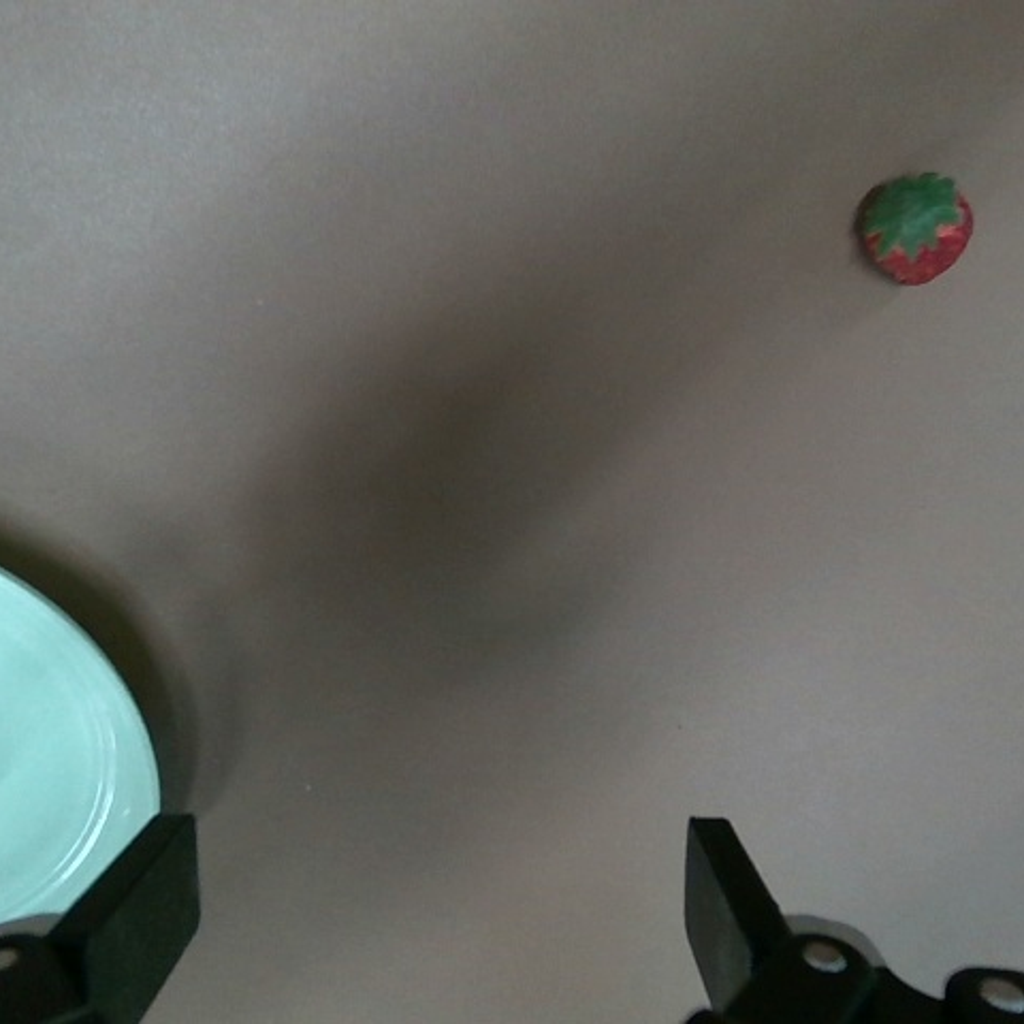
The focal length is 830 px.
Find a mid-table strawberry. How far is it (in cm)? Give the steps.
Location: (914, 227)
Opposite edges: (892, 180), (939, 274)
Apparent size = √((939 − 892)² + (274 − 180)²) = 105 px
Physical size ≈ 3.4 cm
Distance from the camera = focal length × physical size / apparent size = 830 × 3.4 / 105 = 26.9 cm
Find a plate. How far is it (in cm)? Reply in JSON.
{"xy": [22, 681], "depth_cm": 26.0}
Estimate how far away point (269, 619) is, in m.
0.281
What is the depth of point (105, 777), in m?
0.273
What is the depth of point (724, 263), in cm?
27.4
